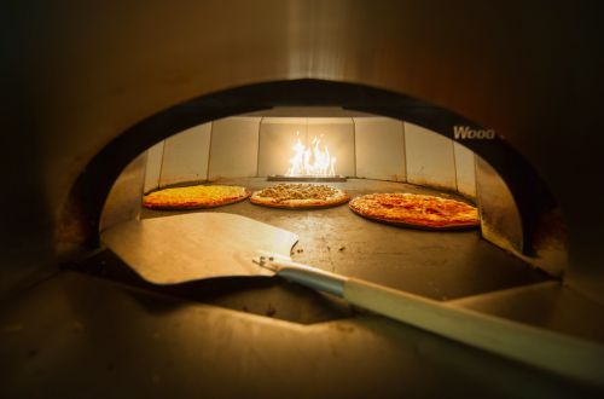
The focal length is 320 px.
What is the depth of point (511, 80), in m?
0.41
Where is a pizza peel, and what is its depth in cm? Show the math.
Location: (195, 246)
Edge pixels: (108, 246), (296, 241)
Size in the image = sqrt((296 - 108)^2 + (246 - 241)^2) = 188 px
Actual size ≈ 33.2 cm
Distance = focal length * actual size / size in the image = 320 * 33.2 / 188 = 56.5 cm
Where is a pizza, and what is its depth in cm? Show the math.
Location: (416, 210)
Edge pixels: (349, 203), (478, 218)
Size in the image = sqrt((478 - 349)^2 + (218 - 203)^2) = 130 px
Actual size ≈ 34.0 cm
Distance = focal length * actual size / size in the image = 320 * 34.0 / 130 = 83.7 cm
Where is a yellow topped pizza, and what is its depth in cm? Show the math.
Location: (195, 197)
Edge pixels: (143, 201), (249, 192)
Size in the image = sqrt((249 - 143)^2 + (201 - 192)^2) = 106 px
Actual size ≈ 32.1 cm
Distance = focal length * actual size / size in the image = 320 * 32.1 / 106 = 96.9 cm
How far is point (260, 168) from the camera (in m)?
1.42
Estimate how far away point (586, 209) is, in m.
0.43
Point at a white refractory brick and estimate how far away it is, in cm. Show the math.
Location: (306, 132)
Edge pixels: (260, 144), (353, 139)
Size in the image = sqrt((353 - 260)^2 + (144 - 139)^2) = 93 px
Actual size ≈ 41.7 cm
Distance = focal length * actual size / size in the image = 320 * 41.7 / 93 = 143.5 cm
